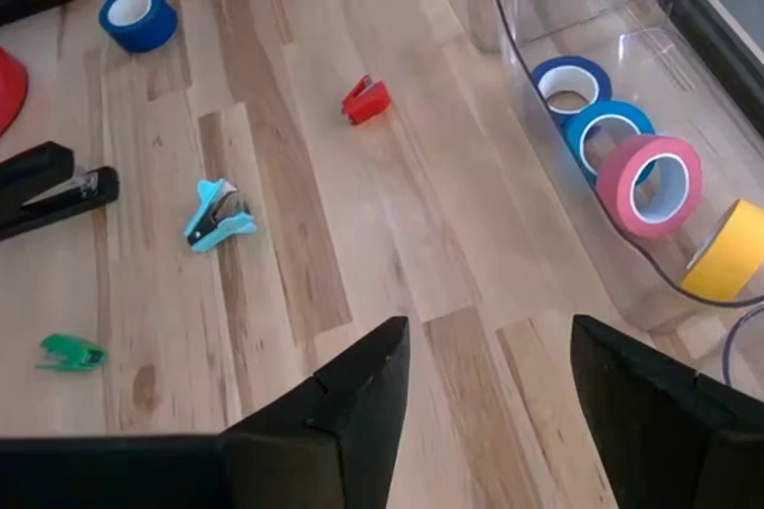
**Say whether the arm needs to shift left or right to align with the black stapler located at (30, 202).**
Confirmed: left.

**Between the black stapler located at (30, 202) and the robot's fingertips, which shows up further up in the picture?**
The black stapler located at (30, 202) is further up in the picture.

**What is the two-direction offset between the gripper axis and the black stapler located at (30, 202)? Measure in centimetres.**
Shift 34.7 cm left and 3.3 cm down.

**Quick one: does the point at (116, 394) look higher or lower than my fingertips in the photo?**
The point at (116, 394) is lower in the photo.

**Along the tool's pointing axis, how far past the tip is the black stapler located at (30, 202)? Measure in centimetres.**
Something like 25.9 cm.

